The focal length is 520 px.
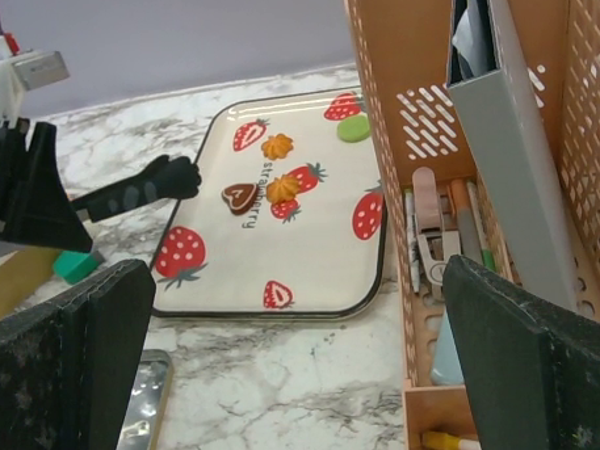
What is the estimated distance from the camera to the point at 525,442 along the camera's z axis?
9.2 cm

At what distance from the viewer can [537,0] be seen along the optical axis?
0.382 meters

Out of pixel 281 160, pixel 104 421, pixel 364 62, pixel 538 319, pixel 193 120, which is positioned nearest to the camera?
pixel 538 319

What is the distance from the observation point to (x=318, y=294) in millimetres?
512

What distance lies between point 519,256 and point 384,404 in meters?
0.223

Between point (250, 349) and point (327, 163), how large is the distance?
250 millimetres

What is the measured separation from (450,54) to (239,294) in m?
0.393

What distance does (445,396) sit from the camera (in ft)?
1.127

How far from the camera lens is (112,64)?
33.55 inches

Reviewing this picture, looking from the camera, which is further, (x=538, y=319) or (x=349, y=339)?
(x=349, y=339)

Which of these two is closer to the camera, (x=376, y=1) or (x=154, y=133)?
(x=376, y=1)

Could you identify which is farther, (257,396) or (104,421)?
(257,396)

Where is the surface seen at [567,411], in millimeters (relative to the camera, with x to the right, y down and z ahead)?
(40, 28, 76)

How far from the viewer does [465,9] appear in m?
0.219

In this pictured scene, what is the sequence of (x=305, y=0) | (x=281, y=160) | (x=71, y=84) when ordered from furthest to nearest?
1. (x=71, y=84)
2. (x=305, y=0)
3. (x=281, y=160)

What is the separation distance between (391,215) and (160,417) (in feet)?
0.926

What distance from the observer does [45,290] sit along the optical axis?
639 millimetres

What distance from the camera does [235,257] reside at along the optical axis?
57.6cm

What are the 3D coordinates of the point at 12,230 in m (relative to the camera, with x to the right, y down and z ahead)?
(-0.224, 0.004, 0.405)

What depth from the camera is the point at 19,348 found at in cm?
8.8

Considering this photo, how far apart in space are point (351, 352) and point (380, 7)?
11.65 inches

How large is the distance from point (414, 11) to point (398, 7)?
0.043 feet

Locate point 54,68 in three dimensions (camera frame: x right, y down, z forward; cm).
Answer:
(-20.2, -12.9, 42.0)
